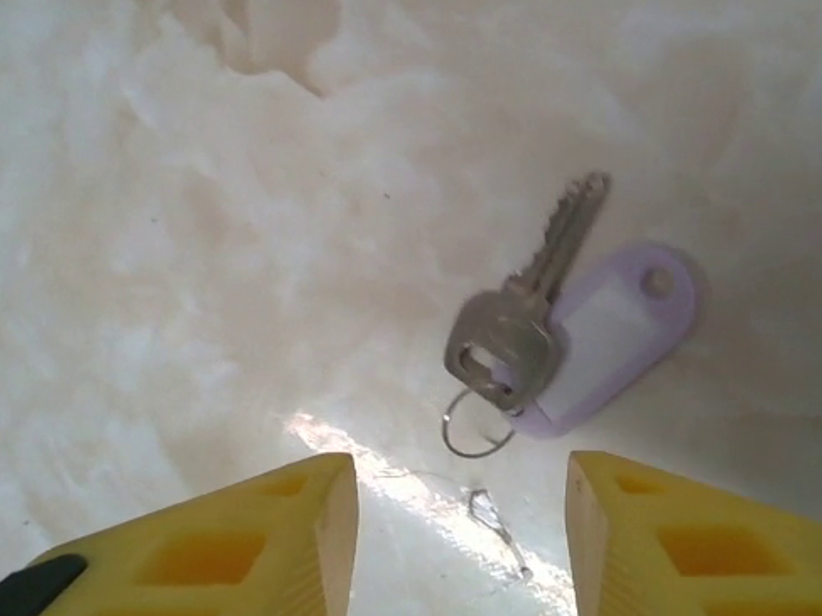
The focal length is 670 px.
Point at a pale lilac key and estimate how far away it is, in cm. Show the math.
Position in the image: (620, 319)
Endpoints: (559, 297), (630, 382)
Apparent size = sqrt((630 - 559)^2 + (382 - 297)^2) = 111 px
Physical size: about 2.2 cm
Depth = focal length * physical size / apparent size = 670 * 2.2 / 111 = 13.3 cm
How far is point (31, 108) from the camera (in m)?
0.21
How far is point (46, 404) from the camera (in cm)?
20.0
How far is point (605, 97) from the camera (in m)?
0.14
